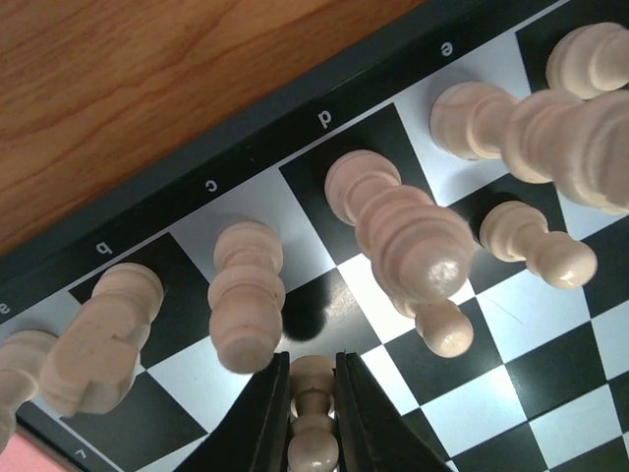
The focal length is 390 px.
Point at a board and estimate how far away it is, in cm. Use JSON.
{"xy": [534, 400], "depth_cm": 13.7}
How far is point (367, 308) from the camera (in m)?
0.11
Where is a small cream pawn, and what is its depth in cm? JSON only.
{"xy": [514, 230], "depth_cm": 9.7}
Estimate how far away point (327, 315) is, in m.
0.11
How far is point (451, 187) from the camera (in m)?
0.10
